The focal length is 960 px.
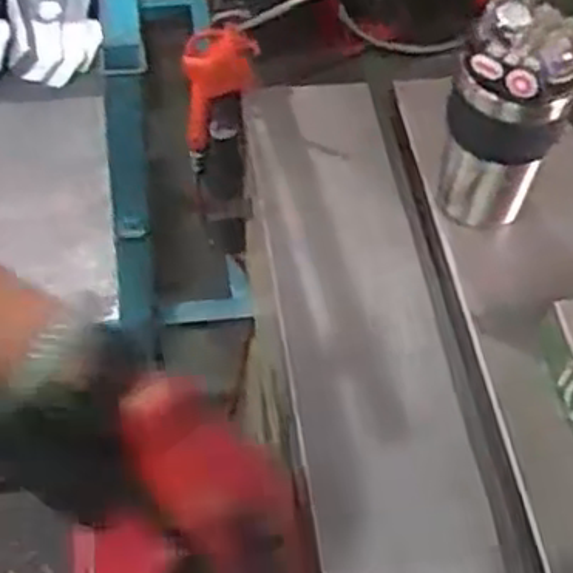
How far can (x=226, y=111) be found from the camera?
842 mm

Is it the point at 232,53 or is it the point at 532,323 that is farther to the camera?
the point at 232,53

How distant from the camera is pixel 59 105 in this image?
1259mm

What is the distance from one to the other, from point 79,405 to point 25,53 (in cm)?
90.2

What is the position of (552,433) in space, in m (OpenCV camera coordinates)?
(0.183, 0.100, 0.674)

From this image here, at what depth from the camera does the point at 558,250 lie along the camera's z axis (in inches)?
32.51

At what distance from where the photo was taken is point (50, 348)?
1.483 ft

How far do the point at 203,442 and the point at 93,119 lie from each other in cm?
87.0

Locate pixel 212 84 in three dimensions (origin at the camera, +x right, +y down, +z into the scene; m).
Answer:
(-0.064, -0.175, 0.819)

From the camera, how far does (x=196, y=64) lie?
2.620 ft

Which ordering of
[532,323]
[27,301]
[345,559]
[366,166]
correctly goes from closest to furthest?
[27,301] < [345,559] < [532,323] < [366,166]

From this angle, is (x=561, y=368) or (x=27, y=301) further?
(x=561, y=368)

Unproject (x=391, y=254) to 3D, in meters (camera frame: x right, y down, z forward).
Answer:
(0.081, -0.026, 0.744)

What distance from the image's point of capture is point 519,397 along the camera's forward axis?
27.24 inches

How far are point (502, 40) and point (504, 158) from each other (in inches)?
3.76

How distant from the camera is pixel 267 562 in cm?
47.6

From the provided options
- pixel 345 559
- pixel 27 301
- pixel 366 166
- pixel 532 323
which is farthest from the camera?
pixel 366 166

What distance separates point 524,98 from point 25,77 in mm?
822

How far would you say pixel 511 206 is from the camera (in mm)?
747

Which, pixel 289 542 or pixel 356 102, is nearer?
pixel 289 542

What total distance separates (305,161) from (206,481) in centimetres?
39.7

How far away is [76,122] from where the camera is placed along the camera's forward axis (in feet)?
4.157

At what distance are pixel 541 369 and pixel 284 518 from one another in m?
0.285
